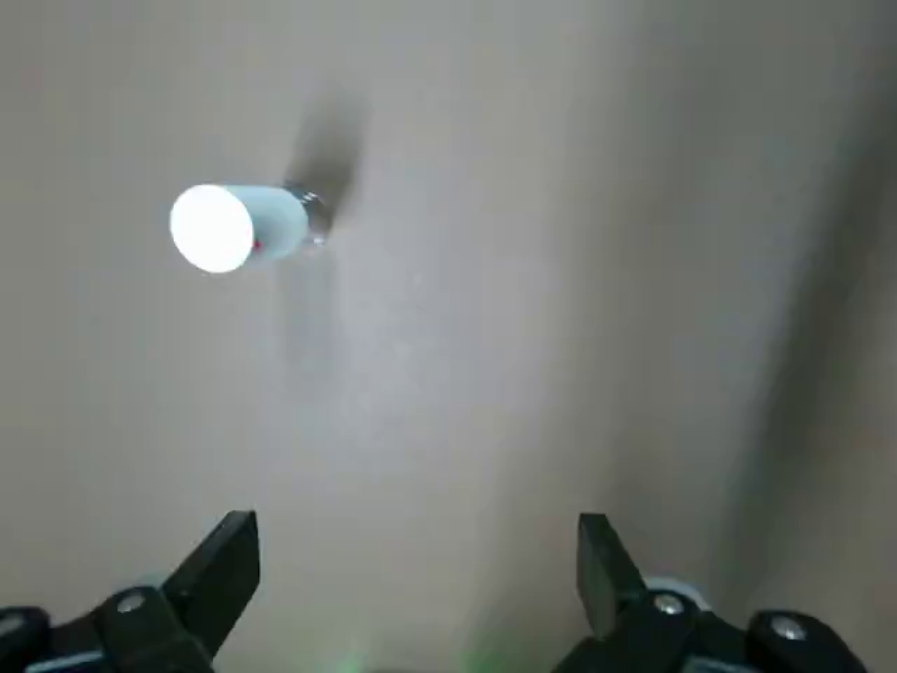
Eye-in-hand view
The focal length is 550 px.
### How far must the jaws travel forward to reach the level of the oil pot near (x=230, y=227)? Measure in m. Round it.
0.23 m

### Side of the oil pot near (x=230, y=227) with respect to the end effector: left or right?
Left

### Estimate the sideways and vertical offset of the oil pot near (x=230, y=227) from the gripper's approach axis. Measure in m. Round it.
0.15 m left and 0.10 m up

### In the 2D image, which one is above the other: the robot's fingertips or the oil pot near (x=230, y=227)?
The oil pot near (x=230, y=227)

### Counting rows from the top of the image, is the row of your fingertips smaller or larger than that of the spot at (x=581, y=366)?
Larger

